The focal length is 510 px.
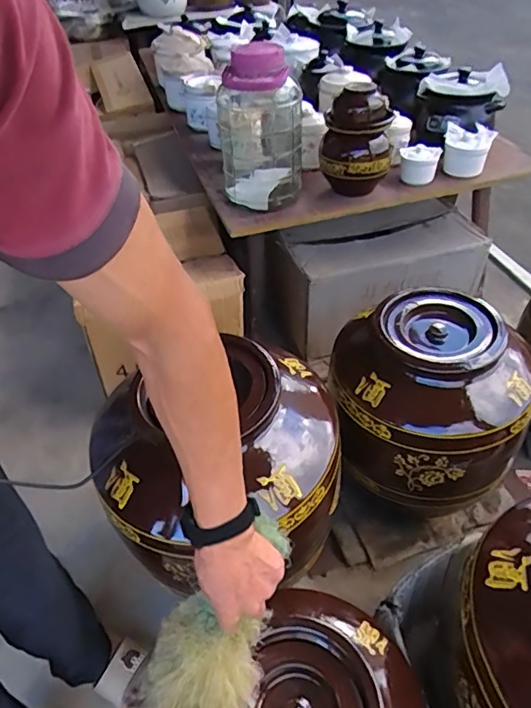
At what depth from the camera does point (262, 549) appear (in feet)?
1.740

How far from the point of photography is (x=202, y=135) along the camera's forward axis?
1609 millimetres

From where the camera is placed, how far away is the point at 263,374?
0.834 metres

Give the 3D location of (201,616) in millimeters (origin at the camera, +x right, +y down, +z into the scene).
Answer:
(-72, 295, 567)

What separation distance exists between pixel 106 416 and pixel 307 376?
1.562 ft

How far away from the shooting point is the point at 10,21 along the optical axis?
0.200 m

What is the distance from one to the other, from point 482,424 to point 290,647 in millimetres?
517

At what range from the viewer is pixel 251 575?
1.690ft

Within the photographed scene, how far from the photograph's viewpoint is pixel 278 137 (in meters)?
1.141

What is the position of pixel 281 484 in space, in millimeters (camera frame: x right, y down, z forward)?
(24, 199, 772)

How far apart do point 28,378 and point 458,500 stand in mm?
1288

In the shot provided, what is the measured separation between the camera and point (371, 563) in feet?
3.743

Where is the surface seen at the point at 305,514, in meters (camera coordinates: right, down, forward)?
(0.063, 0.252, 0.796)

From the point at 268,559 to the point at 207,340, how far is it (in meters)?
0.269

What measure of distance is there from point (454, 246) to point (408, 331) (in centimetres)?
61.5

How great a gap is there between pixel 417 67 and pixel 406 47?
14.4 cm

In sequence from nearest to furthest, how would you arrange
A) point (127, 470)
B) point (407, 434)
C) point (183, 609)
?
1. point (183, 609)
2. point (127, 470)
3. point (407, 434)

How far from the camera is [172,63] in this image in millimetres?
1761

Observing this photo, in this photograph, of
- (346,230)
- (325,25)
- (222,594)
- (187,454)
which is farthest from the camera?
(325,25)

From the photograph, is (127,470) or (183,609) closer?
(183,609)

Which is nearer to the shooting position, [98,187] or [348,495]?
[98,187]

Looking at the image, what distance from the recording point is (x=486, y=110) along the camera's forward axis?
138.6 centimetres

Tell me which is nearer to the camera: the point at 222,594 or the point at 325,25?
the point at 222,594
